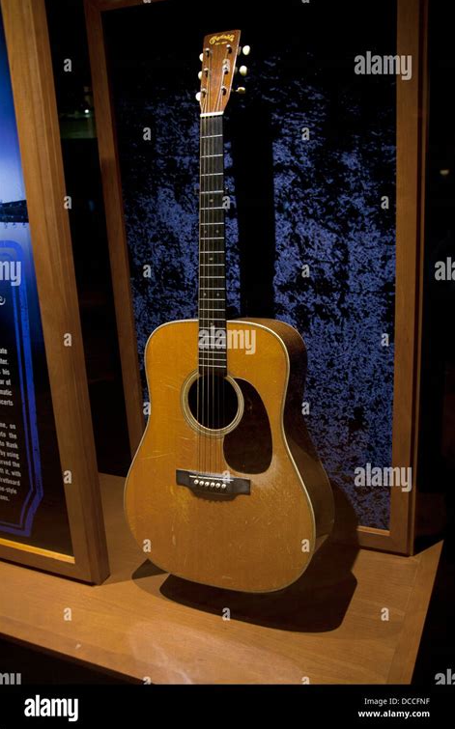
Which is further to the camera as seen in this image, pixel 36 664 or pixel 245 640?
pixel 36 664

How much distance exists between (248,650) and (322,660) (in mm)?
158

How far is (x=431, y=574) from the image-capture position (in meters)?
1.51

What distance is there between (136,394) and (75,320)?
53 centimetres

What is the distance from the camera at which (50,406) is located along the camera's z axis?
1.48m

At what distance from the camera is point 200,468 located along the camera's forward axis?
4.49 ft

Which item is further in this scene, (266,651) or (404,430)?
(404,430)

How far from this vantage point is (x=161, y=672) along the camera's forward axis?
4.04 feet

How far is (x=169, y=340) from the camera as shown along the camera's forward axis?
1386 millimetres

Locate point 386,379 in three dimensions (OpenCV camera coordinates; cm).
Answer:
(41, 4, 154)

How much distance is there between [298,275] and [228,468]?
0.56m

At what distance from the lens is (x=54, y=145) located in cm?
132

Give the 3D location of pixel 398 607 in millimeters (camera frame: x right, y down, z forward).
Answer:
(400, 569, 1397)

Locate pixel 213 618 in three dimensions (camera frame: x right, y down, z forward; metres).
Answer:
(-0.03, 0.60, 1.40)

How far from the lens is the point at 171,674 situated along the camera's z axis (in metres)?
1.23

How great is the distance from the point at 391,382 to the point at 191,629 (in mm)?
772

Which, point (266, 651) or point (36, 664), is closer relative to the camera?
point (266, 651)

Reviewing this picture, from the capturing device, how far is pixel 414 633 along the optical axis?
130 cm

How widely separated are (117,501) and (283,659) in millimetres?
880

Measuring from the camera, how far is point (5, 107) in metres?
1.36

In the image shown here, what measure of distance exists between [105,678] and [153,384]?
653mm
